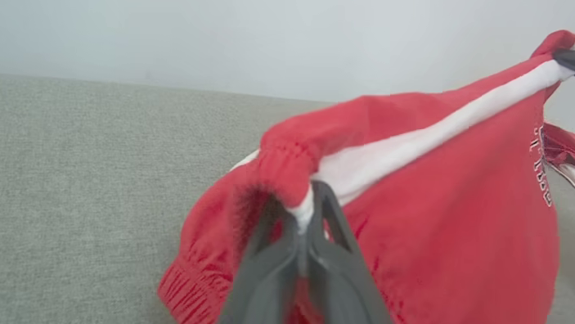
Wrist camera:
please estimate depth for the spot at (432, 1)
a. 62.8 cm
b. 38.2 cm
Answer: a. 62.8 cm
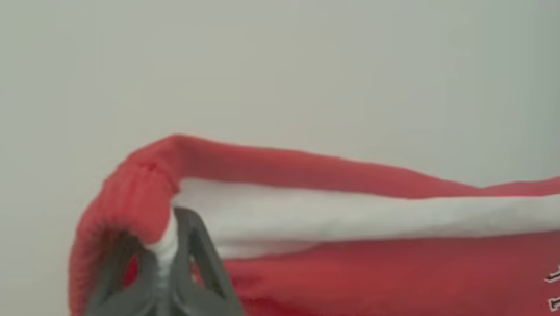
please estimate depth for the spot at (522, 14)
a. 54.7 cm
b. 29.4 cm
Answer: a. 54.7 cm
